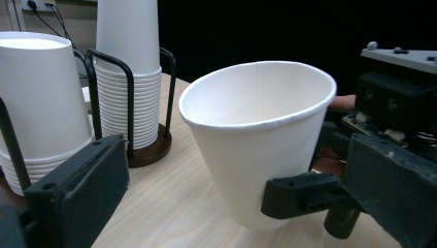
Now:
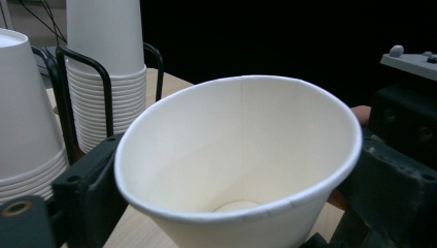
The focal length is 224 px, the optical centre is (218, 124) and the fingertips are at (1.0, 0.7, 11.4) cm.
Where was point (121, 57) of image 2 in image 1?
[141, 57]
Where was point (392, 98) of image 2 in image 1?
[369, 80]
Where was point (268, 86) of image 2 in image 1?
[275, 68]
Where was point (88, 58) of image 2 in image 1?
[114, 58]
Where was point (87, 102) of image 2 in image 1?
[111, 98]
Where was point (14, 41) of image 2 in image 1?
[60, 45]
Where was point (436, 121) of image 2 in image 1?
[399, 93]
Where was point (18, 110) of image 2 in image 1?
[62, 101]
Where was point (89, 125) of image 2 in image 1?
[111, 118]
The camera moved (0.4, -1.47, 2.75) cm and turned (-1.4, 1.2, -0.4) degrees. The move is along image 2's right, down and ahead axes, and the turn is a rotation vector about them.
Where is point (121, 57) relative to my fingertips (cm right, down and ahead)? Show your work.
Same point in image 1: (141, 57)
Lens distortion: small
Corrected for the turn = (141, 57) rotated by (1.4, -1.2, 0.4) degrees = (136, 50)
Shift in x = 136 − 121 = 15 px
Pixels from centre = 136 − 218 = -82 px
Depth = (focal length × move right − pixels from centre × move ahead) ÷ shift = (224 × 0.4 − (-82) × 2.75) ÷ 15 = (89.6 − (-225.5)) ÷ 15 = 315.1 ÷ 15 = 21.0 cm
Right of the camera = (x − centre x) × depth ÷ focal length = (121 − 218) × 21.0 ÷ 224 = -9.1 cm
Down from the camera = (y − centre y) × depth ÷ focal length = (57 − 124) × 21.0 ÷ 224 = -6.3 cm
From the fingertips = (right, down, depth) − fingertips = (-9.1, -6.3, 21.0) − (1.0, 0.7, 11.4) = (-10.1, -7.0, 9.6) cm
If I closed now, would that point be between the fingertips? no
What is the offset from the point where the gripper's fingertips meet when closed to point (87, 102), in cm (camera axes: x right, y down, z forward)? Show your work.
Same point in image 1: (111, 98)
Lens distortion: small
Corrected for the turn = (111, 98) rotated by (1.4, -1.2, 0.4) degrees = (105, 91)
Shift in x = 105 − 87 = 18 px
Pixels from centre = 105 − 218 = -113 px
Depth = (focal length × move right − pixels from centre × move ahead) ÷ shift = (224 × 0.4 − (-113) × 2.75) ÷ 18 = (89.6 − (-310.75)) ÷ 18 = 400.35 ÷ 18 = 22.2 cm
Right of the camera ≈ -13.1 cm
Down from the camera ≈ -2.2 cm
From the fingertips = (right, down, depth) − fingertips = (-13.1, -2.2, 22.2) − (1.0, 0.7, 11.4) = (-14.1, -2.9, 10.8) cm
If I closed now, would that point be between the fingertips? no
